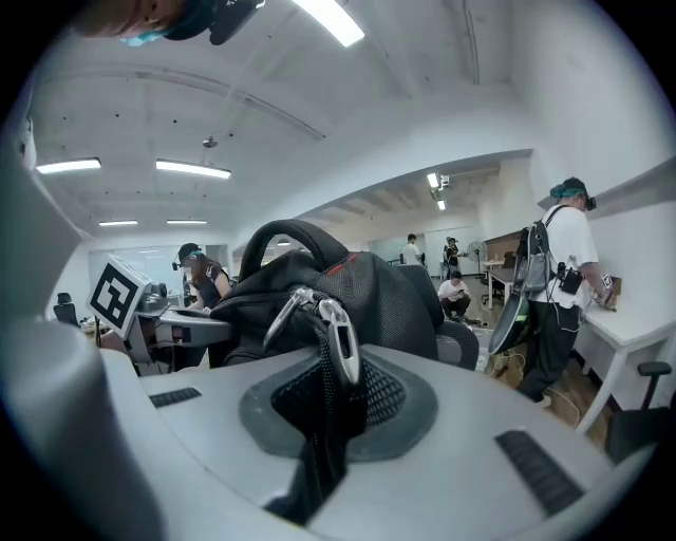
So how far away from us is the surface at (x=283, y=197) in this picture (metres)? 3.21 m
Less than 5 m from the camera: is that where the surface at (x=290, y=176) is? Reply YES or NO. YES
What's the camera's distance to the surface at (x=217, y=242) (metres)? 5.02 m
Please estimate how far the surface at (x=446, y=148) lies from the surface at (x=388, y=227). Give it in metres. 4.01 m
distance from camera to the surface at (x=317, y=163) (metres)? 2.54 m
